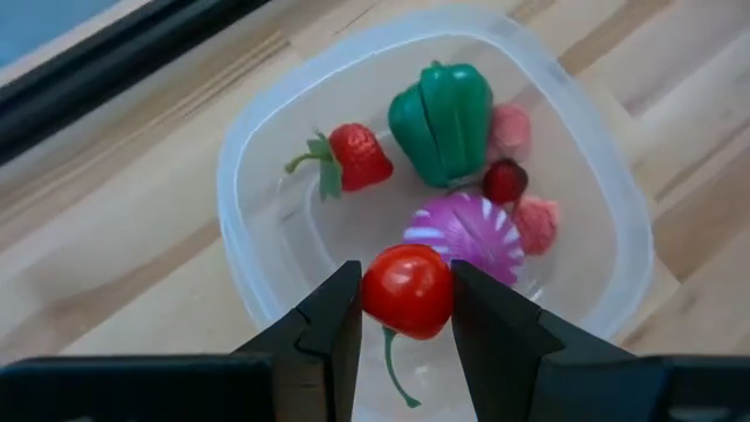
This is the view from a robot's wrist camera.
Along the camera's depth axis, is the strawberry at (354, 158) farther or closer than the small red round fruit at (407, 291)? farther
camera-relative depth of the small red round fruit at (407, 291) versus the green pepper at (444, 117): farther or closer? closer
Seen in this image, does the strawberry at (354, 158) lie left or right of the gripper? left
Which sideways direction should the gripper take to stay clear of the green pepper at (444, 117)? left
